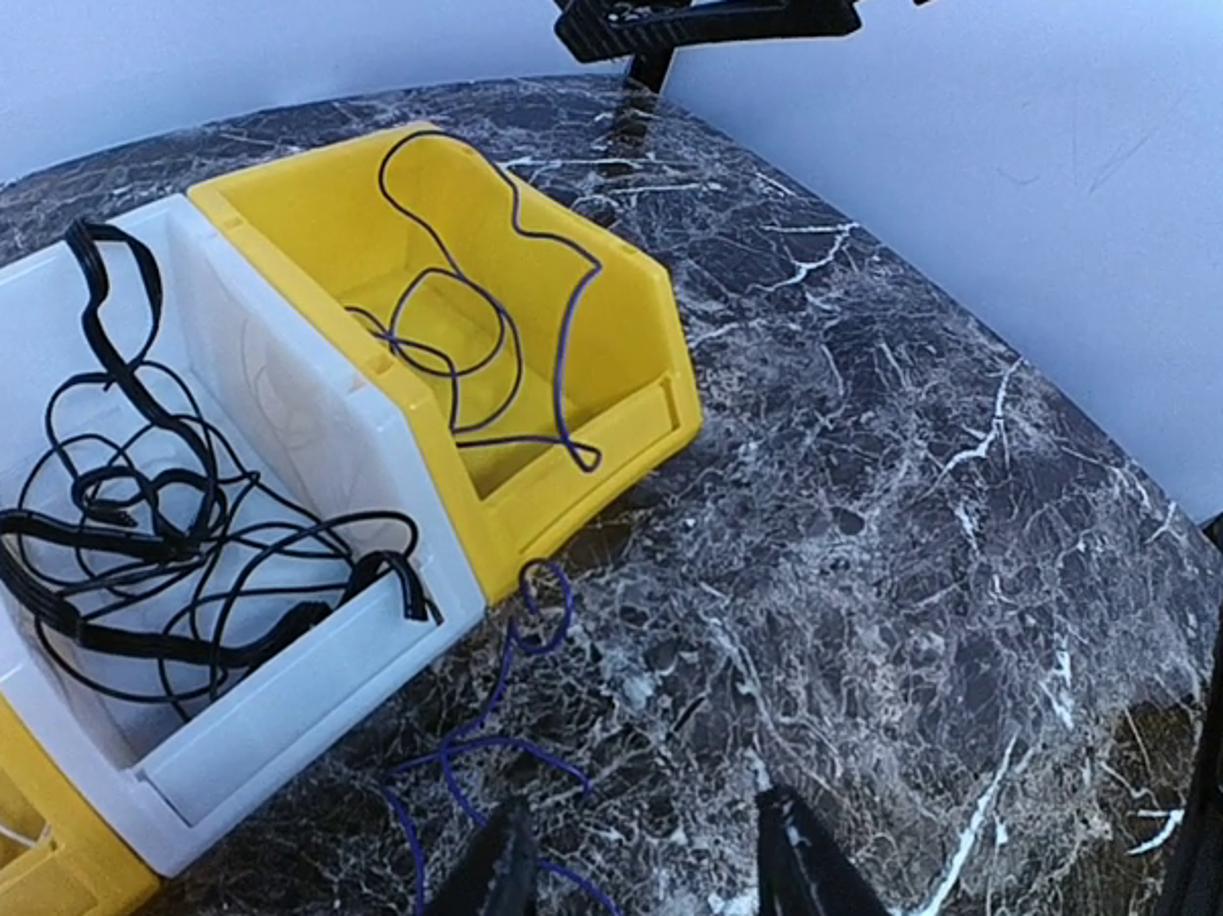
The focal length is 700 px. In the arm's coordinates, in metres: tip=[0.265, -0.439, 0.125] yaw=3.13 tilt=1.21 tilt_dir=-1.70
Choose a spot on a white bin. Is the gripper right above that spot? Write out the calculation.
White bin: pixel (173, 782)
Going straight down, the gripper lands at: (532, 902)
Error right in the image ≈ -0.094 m
Error up in the image ≈ 0.007 m
Image right, in the arm's axes = (cos(yaw), sin(yaw)) = (cos(3.13), sin(3.13)) = (-1.000, 0.012)
Image up, in the arm's axes = (-sin(yaw), cos(yaw)) = (-0.012, -1.000)
Move = error right × image right + error up × image up = -0.094 × (-1.000, 0.012) + 0.007 × (-0.012, -1.000) = (0.094, -0.008) m
New position = tip + move = (0.265, -0.439) + (0.094, -0.008) = (0.359, -0.447) m
Distance to move = √(0.094² + (-0.008)²) = 0.094 m
Lined up (within 0.02 m)? 0.094 ≥ 0.02, so no
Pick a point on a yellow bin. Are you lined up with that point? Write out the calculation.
Yellow bin: pixel (310, 218)
Going straight down, the gripper lands at: (532, 902)
Error right in the image ≈ -0.127 m
Error up in the image ≈ 0.221 m
Image right, in the arm's axes = (cos(yaw), sin(yaw)) = (cos(3.13), sin(3.13)) = (-1.000, 0.012)
Image up, in the arm's axes = (-sin(yaw), cos(yaw)) = (-0.012, -1.000)
Move = error right × image right + error up × image up = -0.127 × (-1.000, 0.012) + 0.221 × (-0.012, -1.000) = (0.124, -0.223) m
New position = tip + move = (0.265, -0.439) + (0.124, -0.223) = (0.389, -0.662) m
Distance to move = √(0.124² + (-0.223)²) = 0.255 m
Lined up (within 0.02 m)? 0.255 ≥ 0.02, so no
